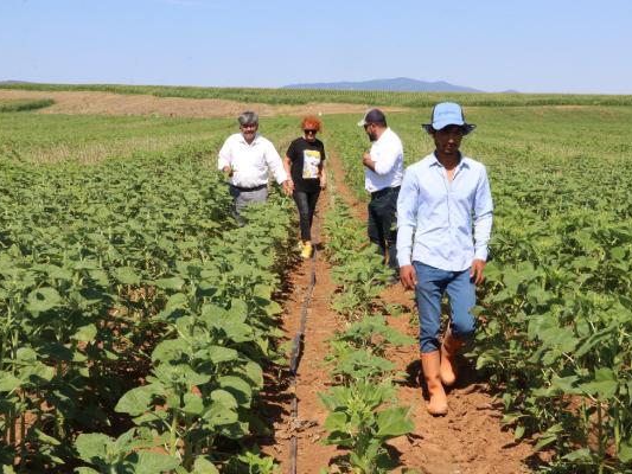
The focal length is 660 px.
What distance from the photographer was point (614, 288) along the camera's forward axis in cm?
603

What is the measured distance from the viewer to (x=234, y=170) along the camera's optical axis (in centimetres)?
832

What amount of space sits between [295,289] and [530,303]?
13.8 feet

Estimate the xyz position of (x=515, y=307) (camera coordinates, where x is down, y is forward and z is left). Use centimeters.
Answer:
(56, 521, -158)

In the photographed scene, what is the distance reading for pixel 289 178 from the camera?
8407 millimetres

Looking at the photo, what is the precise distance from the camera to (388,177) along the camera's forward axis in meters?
7.59

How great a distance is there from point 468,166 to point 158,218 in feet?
12.4

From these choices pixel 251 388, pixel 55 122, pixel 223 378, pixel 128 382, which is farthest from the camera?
pixel 55 122

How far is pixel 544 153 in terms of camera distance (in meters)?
26.1

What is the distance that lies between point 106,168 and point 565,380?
38.8 feet

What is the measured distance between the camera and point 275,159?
8.26m

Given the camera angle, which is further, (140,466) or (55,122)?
(55,122)

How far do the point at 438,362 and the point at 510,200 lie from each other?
4074mm

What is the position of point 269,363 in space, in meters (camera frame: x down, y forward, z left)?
(1.10, 5.76, 0.40)

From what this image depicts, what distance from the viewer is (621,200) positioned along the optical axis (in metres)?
9.33

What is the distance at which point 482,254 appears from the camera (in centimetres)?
466

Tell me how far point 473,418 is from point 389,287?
3543 mm

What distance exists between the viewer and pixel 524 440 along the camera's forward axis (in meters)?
4.36

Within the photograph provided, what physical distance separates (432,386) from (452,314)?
1.81ft

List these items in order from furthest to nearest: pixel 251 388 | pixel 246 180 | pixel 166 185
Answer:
pixel 166 185, pixel 246 180, pixel 251 388

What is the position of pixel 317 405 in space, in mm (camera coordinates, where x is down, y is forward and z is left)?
(1288, 5036, -9)

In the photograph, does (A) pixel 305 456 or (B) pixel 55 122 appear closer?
(A) pixel 305 456

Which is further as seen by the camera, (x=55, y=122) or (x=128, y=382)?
(x=55, y=122)
